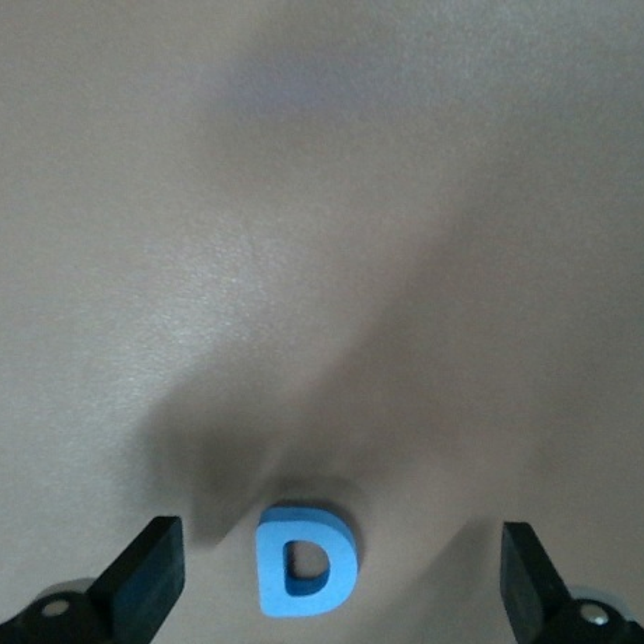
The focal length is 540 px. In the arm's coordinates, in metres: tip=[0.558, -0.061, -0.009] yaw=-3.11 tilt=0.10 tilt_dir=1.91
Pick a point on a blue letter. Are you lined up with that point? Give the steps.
Blue letter: pixel (286, 595)
Where the gripper would land: (342, 547)
Gap right in the image ~ -0.016 m
Gap up in the image ~ -0.009 m
Image right, in the arm's axes = (cos(yaw), sin(yaw)) = (cos(-3.11), sin(-3.11)) = (-1.000, -0.032)
Image up, in the arm's axes = (-sin(yaw), cos(yaw)) = (0.032, -1.000)
Move = gap right * image right + gap up * image up = -0.016 * (-1.000, -0.032) + (-0.009) * (0.032, -1.000) = (0.016, 0.010) m
New position = tip + move = (0.558, -0.061) + (0.016, 0.010) = (0.574, -0.051) m
Length of the move = sqrt(0.016**2 + 0.010**2) = 0.019 m
Lined up (within 0.02 m)? 0.019 < 0.02, so yes
